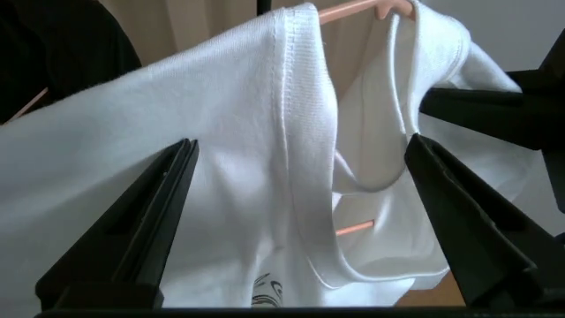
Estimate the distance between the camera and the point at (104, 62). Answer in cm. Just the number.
39.0
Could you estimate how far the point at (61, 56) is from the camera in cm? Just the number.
32.1
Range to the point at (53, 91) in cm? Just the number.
32.2
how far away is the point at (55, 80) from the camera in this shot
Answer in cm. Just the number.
31.6
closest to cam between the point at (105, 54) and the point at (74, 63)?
point at (74, 63)
